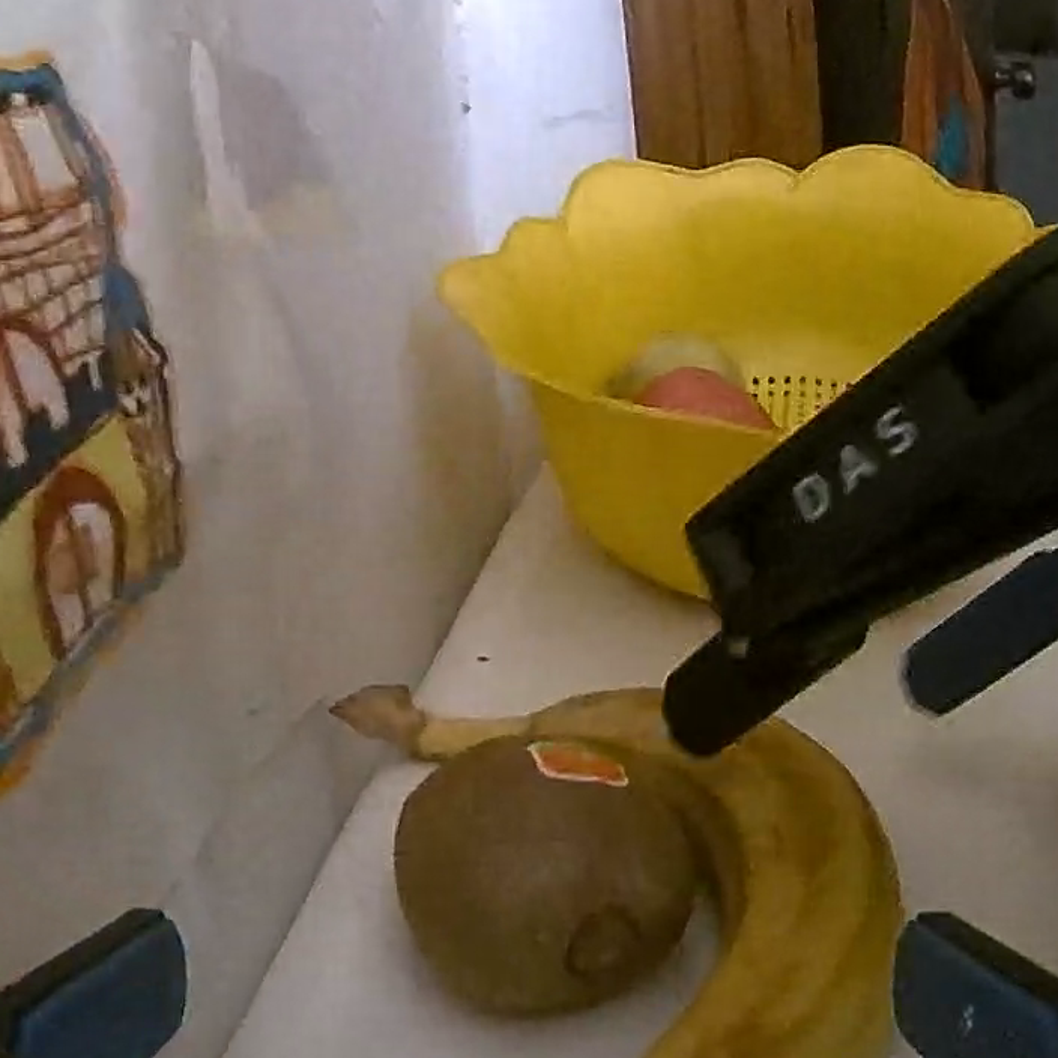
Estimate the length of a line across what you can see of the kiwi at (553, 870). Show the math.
Real span ≈ 5.5 cm
Edges: (536, 730), (571, 1014)
Apparent span = sqrt((571 - 536)^2 + (1014 - 730)^2) = 286 px
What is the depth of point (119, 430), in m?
0.179
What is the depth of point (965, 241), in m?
0.368
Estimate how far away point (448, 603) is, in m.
0.370
